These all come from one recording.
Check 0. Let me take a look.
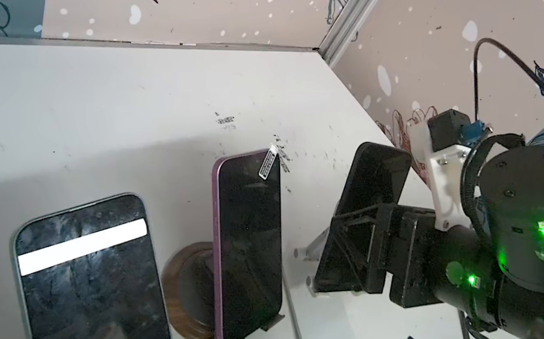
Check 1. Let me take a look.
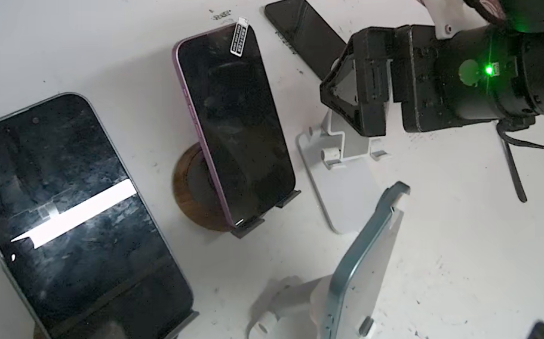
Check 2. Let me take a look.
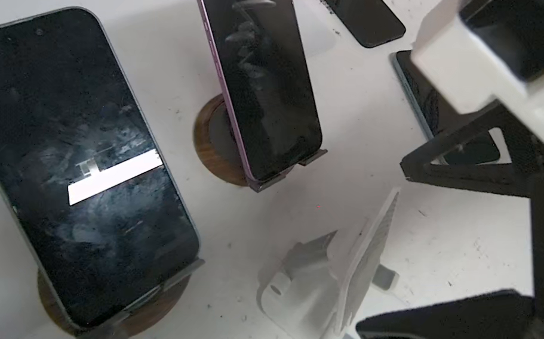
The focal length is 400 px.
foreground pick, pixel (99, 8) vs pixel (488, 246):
Pixel (488, 246)
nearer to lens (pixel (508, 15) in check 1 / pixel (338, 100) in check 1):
Pixel (508, 15) in check 1
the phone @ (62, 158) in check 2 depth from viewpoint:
218 millimetres
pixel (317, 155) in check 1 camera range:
427 millimetres
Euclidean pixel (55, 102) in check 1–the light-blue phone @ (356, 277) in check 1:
187 millimetres
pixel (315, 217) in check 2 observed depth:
335 millimetres
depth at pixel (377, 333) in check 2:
164 millimetres
